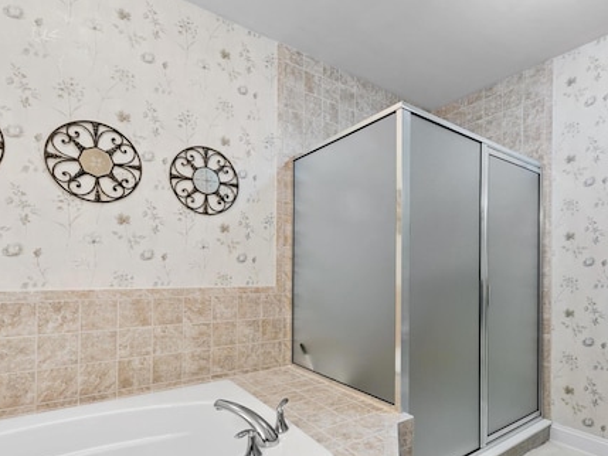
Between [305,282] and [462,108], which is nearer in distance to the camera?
[305,282]

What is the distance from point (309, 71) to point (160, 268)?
1.52 m

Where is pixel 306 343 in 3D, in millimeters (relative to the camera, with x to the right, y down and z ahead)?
(27, 679, 1943)

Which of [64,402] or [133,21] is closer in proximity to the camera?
[64,402]

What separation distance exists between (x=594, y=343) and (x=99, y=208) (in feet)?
8.73

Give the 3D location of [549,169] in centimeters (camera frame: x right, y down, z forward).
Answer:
(156, -36, 211)

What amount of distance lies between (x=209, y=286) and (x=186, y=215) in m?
0.38

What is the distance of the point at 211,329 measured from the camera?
1.83 metres

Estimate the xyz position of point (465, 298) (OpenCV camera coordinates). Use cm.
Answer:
(82, 36, 164)

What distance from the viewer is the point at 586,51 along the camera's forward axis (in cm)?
203

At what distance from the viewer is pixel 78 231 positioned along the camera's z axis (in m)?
1.61

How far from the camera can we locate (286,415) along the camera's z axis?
1.37 m

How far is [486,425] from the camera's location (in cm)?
162

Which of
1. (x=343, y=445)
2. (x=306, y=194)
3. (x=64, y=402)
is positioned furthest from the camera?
(x=306, y=194)

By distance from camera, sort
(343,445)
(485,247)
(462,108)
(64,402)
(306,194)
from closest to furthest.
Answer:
(343,445) < (64,402) < (485,247) < (306,194) < (462,108)

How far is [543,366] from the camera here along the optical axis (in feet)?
6.43

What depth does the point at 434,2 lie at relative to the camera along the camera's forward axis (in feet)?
5.97

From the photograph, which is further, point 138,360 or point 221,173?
point 221,173

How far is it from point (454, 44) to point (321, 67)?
0.82 m

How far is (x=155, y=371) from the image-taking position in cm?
167

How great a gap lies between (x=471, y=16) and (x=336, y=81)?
0.88m

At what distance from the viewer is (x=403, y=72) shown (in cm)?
245

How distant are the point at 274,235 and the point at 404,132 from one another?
0.98 metres
